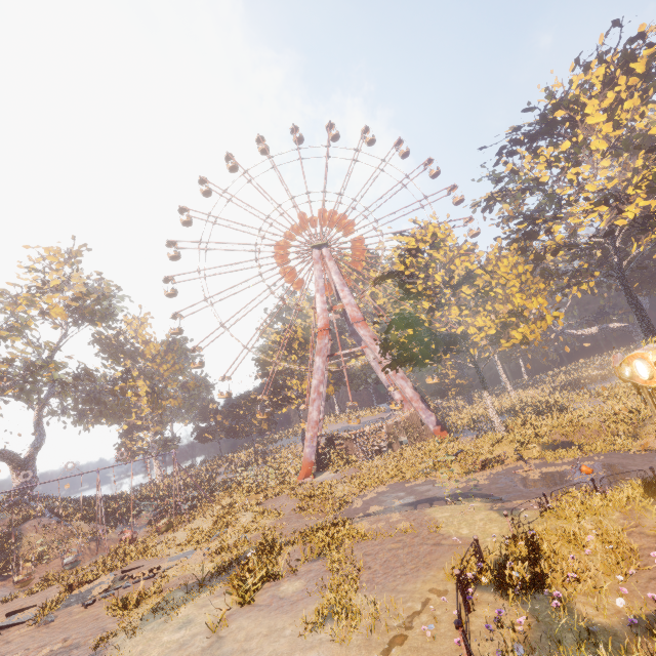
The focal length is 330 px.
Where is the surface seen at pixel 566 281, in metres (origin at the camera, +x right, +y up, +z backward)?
(29.58, 5.79, -40.72)

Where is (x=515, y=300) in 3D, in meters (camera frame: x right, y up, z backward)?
(13.26, 1.93, -23.25)

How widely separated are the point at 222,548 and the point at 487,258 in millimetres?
27987

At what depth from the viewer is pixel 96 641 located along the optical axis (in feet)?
37.1

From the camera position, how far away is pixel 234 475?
164ft

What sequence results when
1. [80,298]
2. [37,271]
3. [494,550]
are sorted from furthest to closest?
[80,298] > [37,271] > [494,550]

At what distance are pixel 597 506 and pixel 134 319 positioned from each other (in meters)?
73.3

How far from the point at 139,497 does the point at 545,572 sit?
4579 cm

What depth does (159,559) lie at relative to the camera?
19891mm

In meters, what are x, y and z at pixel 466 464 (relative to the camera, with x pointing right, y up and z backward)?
(9.90, -9.76, -23.39)

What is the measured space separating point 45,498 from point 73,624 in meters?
27.8

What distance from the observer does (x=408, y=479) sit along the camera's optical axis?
25.3 metres

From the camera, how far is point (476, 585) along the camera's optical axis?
8.93 metres

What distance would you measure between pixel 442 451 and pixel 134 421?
5474cm

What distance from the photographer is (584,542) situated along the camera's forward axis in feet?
30.6

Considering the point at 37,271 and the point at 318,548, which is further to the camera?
the point at 37,271

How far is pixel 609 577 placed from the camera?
27.3 feet

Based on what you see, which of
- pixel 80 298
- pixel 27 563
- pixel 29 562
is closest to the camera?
pixel 27 563

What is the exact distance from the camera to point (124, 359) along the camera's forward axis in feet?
215

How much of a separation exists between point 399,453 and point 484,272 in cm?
1999

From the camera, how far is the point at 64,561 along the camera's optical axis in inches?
904

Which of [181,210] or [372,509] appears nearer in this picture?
[372,509]

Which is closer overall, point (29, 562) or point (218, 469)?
point (29, 562)
